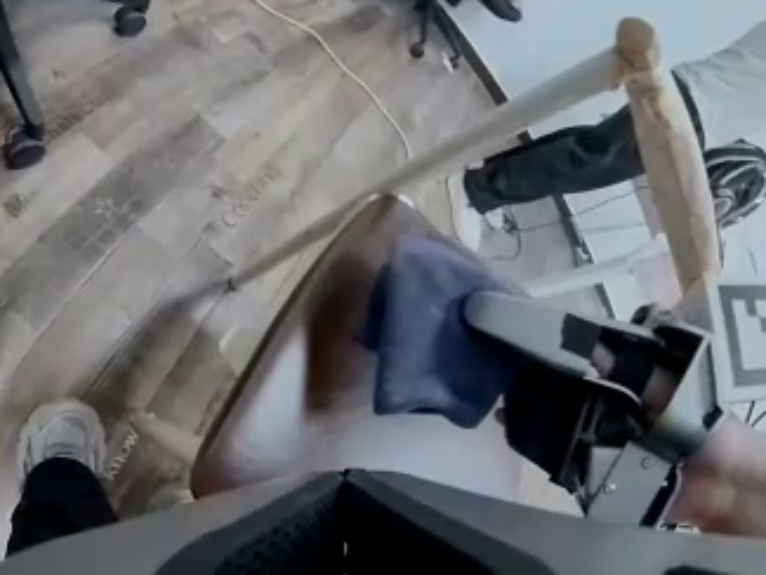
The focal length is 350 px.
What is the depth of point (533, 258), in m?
1.78
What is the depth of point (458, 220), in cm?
127.2
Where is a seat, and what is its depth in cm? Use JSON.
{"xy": [295, 413], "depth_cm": 23.1}
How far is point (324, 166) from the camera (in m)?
0.89
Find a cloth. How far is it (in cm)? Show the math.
Position in the image: (437, 364)
Opposite edges: (428, 412), (455, 247)
Size in the image = √((455 − 428)² + (412 − 247)²) = 167 px
Actual size ≈ 10.6 cm
Depth = focal length × actual size / size in the image = 350 × 10.6 / 167 = 22.2 cm
